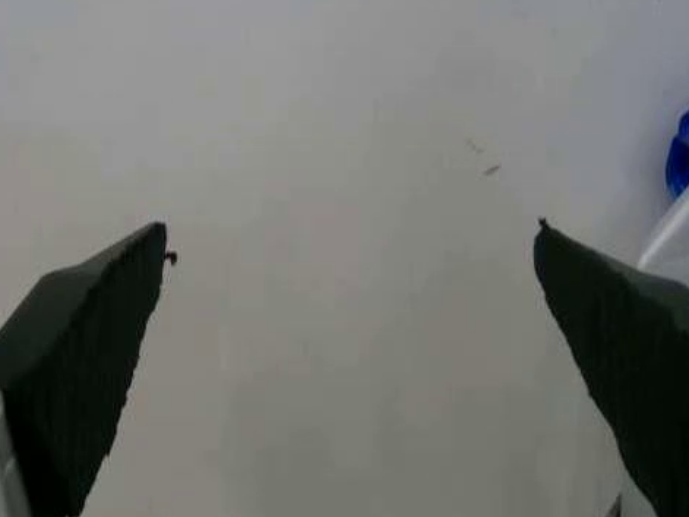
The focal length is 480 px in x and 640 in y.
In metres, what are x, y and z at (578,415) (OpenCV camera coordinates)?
(0.190, 0.096, 0.403)

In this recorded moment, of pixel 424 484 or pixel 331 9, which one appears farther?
pixel 424 484

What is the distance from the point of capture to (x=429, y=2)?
351 millimetres

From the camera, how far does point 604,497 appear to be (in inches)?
14.98

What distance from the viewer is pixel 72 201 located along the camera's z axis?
0.366 meters

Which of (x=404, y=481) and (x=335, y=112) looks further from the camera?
(x=404, y=481)

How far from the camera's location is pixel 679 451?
0.084 metres

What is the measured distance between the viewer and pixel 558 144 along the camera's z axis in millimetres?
371

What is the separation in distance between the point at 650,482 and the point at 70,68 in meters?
0.397

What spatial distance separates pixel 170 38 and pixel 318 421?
10.18 inches

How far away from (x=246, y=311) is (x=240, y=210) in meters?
0.063

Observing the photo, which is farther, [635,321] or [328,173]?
[328,173]

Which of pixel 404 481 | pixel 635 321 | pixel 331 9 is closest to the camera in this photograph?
pixel 635 321

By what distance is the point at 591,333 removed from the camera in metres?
0.105

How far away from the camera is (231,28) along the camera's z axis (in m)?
0.348

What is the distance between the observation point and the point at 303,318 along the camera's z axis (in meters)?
0.387

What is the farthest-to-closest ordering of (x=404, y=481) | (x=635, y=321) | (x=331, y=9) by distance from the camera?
1. (x=404, y=481)
2. (x=331, y=9)
3. (x=635, y=321)

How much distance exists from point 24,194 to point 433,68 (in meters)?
0.335

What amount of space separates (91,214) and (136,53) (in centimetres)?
10.4

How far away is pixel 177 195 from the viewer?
367mm

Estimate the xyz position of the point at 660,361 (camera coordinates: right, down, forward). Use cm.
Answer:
(5.5, 1.3, 8.8)

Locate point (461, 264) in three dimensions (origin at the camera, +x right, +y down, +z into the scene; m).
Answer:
(0.092, 0.003, 0.384)

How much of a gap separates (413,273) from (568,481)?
0.187 meters
